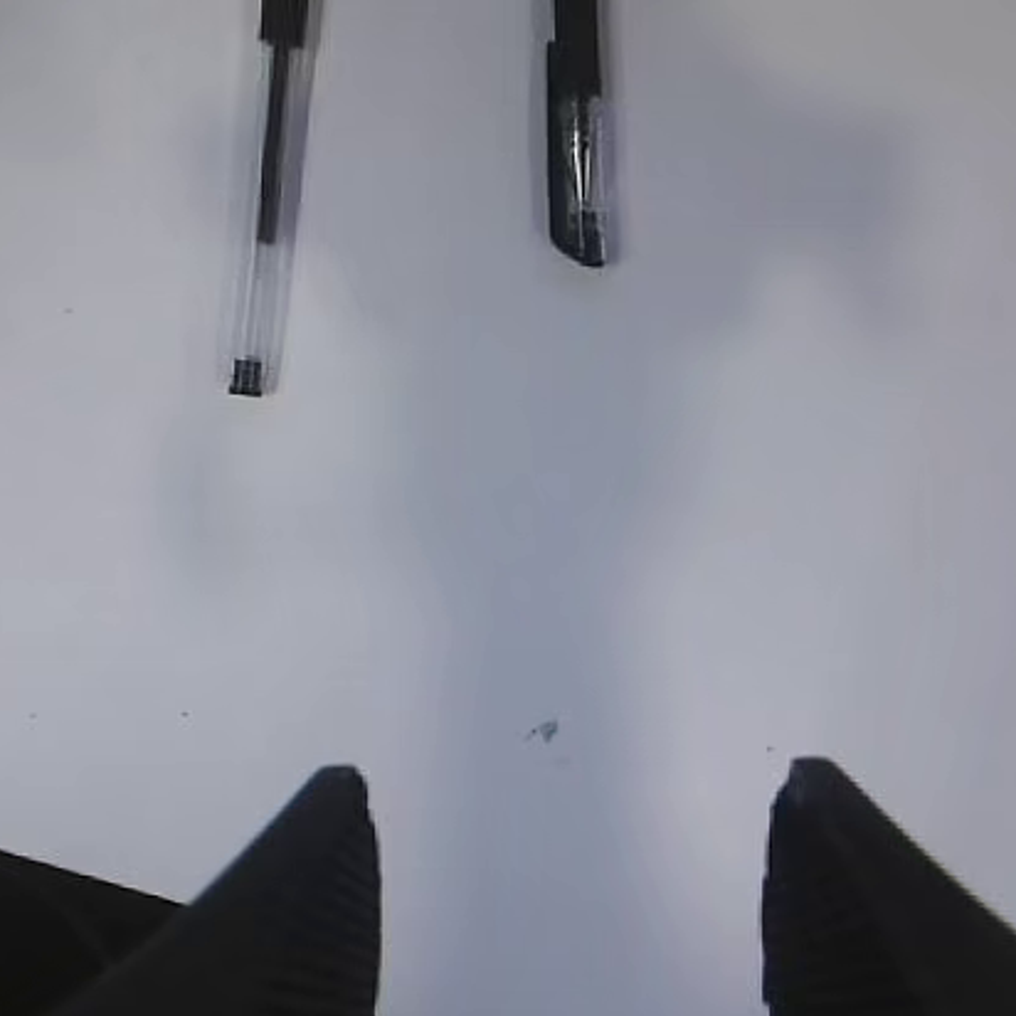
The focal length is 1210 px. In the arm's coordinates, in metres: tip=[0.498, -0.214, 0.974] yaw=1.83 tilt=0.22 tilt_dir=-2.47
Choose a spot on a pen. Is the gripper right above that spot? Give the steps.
Pen: pixel (287, 62)
Where the gripper would land: (614, 487)
Error right in the picture ≈ -0.078 m
Error up in the picture ≈ 0.099 m
Picture right, in the arm's axes = (cos(yaw), sin(yaw)) = (cos(1.83), sin(1.83)) = (-0.256, 0.967)
Picture up, in the arm's axes = (-sin(yaw), cos(yaw)) = (-0.967, -0.256)
Move = error right · picture right + error up · picture up = -0.078 · (-0.256, 0.967) + 0.099 · (-0.967, -0.256) = (-0.076, -0.101) m
New position = tip + move = (0.498, -0.214) + (-0.076, -0.101) = (0.422, -0.315) m
Length of the move = √((-0.076)² + (-0.101)²) = 0.126 m
Lined up (within 0.02 m)? 0.126 ≥ 0.02, so no
